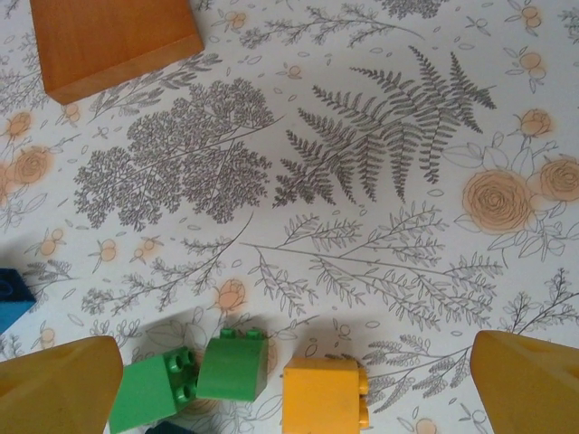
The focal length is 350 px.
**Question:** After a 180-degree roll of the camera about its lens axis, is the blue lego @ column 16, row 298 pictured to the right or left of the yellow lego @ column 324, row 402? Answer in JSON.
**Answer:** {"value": "right"}

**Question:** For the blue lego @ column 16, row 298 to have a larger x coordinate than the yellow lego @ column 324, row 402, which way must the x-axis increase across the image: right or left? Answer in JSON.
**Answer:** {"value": "left"}

